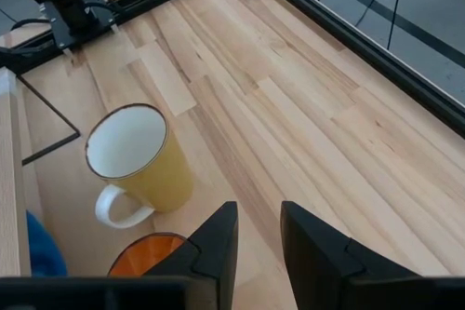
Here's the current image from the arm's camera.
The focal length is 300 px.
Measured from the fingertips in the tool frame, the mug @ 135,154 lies 118 mm to the left, 49 mm down and 206 mm forward.
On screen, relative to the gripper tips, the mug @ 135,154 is higher.
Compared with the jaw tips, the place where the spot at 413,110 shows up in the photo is higher.
